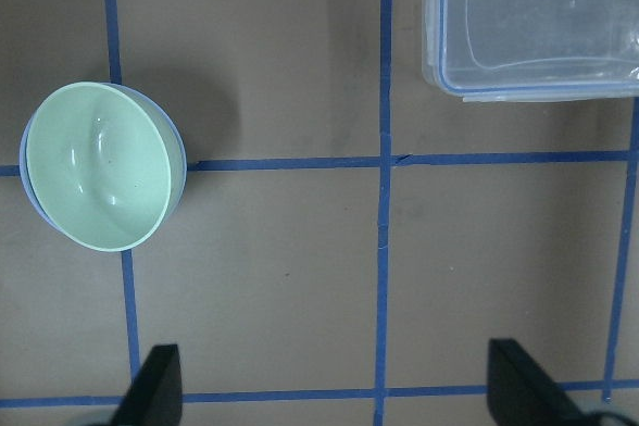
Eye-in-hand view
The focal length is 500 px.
(1) how far sideways is the green bowl seen at column 103, row 149 from the tool tip
I need it in mm. Just the number. Use signs: + is left.
Solution: +185
(2) Tell me the along-axis distance from the gripper's tips to the green bowl seen at column 103, row 149. I need it in mm. Just the number.
Solution: 302
(3) In this wrist-cam shot, should you move up or down to point straight at the green bowl seen at column 103, row 149?
Solution: up
